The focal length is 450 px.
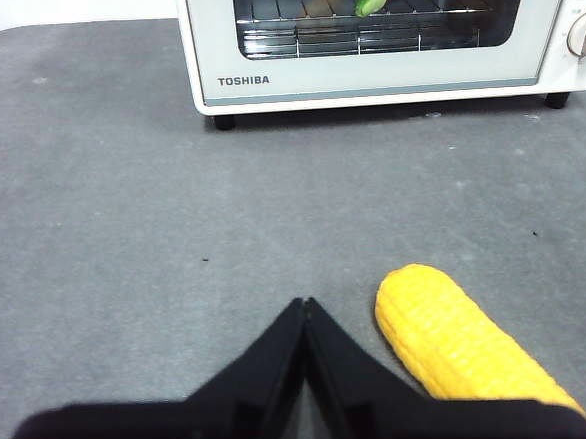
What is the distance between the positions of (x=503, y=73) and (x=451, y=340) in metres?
0.29

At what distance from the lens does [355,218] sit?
0.32 m

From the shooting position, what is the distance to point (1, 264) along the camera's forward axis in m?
0.30

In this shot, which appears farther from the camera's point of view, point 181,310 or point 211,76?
point 211,76

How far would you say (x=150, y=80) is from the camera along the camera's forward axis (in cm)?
51.4

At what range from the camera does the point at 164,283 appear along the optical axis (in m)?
0.28

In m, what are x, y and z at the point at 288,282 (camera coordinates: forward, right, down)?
(0.276, -0.003, 0.038)

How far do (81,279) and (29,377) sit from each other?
0.07 m

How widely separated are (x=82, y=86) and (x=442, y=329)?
1.543 feet

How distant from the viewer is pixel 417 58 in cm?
37.7

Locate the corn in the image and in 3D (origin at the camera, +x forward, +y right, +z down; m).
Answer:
[466,352], at (0.184, 0.071, 0.054)

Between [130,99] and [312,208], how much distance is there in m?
0.26

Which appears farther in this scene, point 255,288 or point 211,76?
point 211,76

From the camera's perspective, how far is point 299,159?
0.38 metres

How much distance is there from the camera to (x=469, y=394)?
175 millimetres

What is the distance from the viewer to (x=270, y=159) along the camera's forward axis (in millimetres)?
381

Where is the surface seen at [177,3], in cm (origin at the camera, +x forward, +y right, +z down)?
(33.1, -8.3, -15.5)

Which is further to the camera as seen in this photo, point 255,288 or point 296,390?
point 255,288
